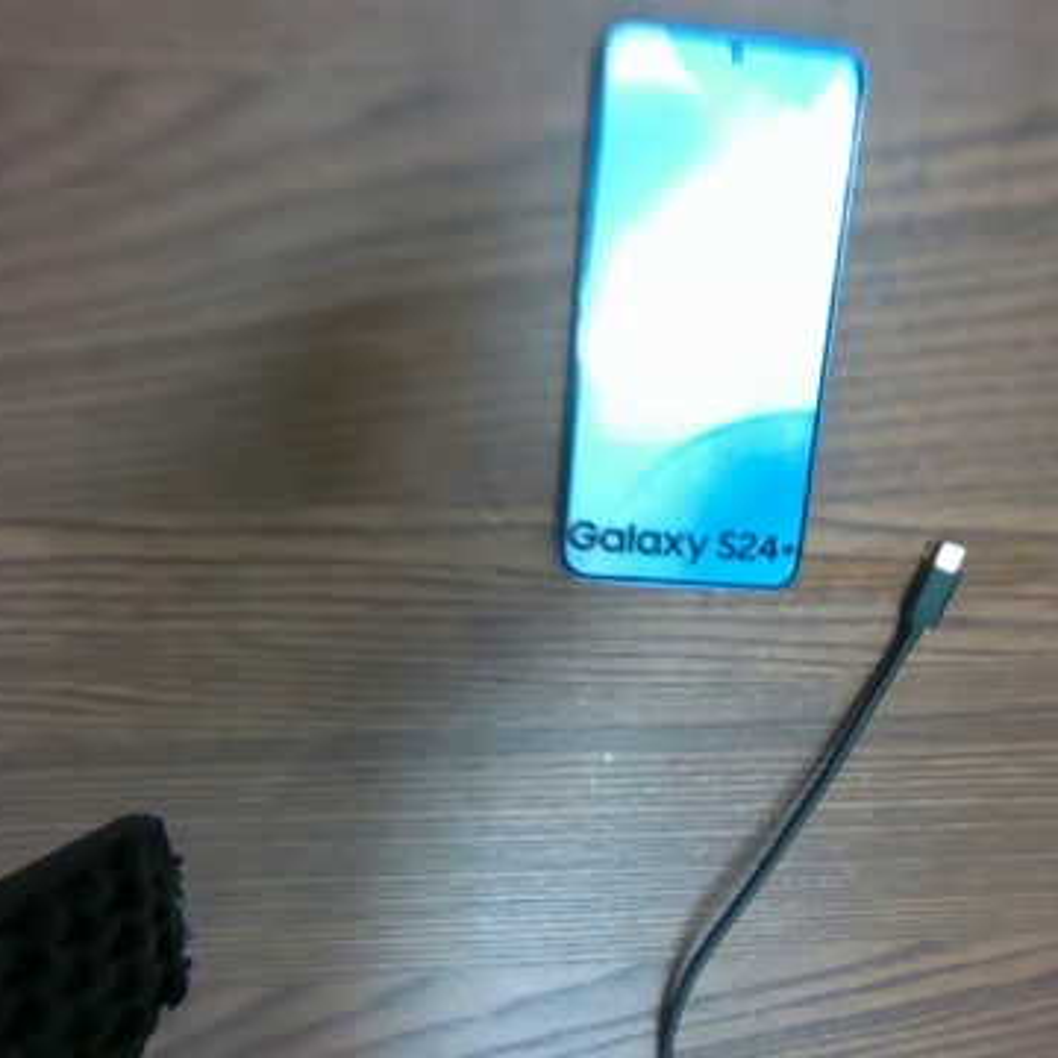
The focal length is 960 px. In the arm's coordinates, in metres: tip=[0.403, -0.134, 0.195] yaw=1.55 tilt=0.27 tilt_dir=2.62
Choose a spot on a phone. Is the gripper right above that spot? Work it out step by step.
Phone: at (727, 107)
Where the gripper would land: (548, 496)
Error right in the picture ~ 0.050 m
Error up in the picture ~ 0.111 m
Picture right, in the arm's axes = (cos(yaw), sin(yaw)) = (cos(1.55), sin(1.55)) = (0.021, 1.000)
Picture up, in the arm's axes = (-sin(yaw), cos(yaw)) = (-1.000, 0.021)
Move = error right * picture right + error up * picture up = 0.050 * (0.021, 1.000) + 0.111 * (-1.000, 0.021) = (-0.110, 0.052) m
New position = tip + move = (0.403, -0.134) + (-0.110, 0.052) = (0.293, -0.082) m
Length of the move = sqrt((-0.110)**2 + 0.052**2) = 0.122 m
Lined up (within 0.02 m)? 0.122 >= 0.02, so no
